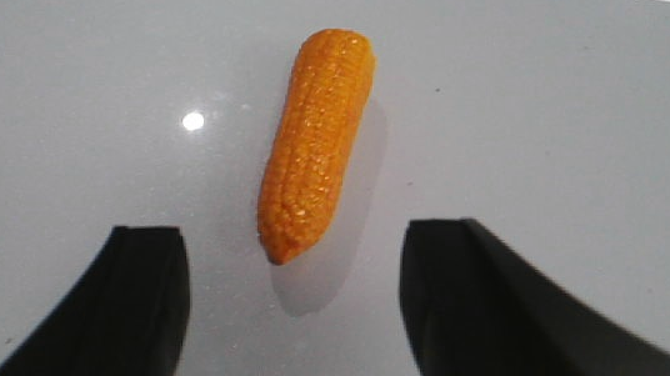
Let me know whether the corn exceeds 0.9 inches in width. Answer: Yes
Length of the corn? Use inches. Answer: Roughly 5.1 inches
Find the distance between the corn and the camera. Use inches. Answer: Roughly 12.8 inches
